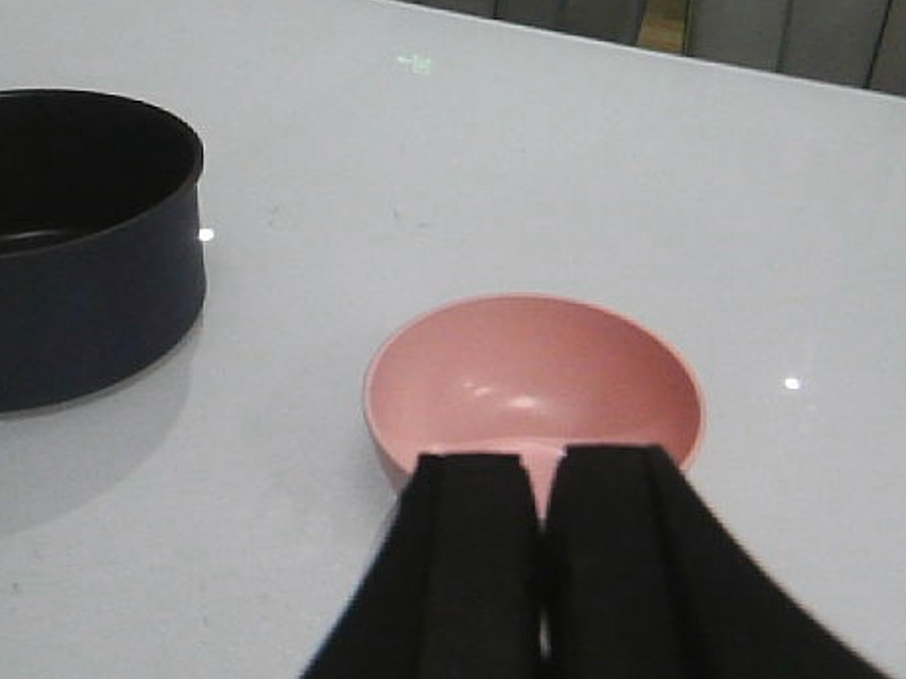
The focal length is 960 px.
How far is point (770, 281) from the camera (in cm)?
58.1
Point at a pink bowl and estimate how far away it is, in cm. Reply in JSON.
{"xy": [514, 374], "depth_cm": 45.4}
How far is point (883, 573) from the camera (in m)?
0.395
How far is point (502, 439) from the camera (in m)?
0.433
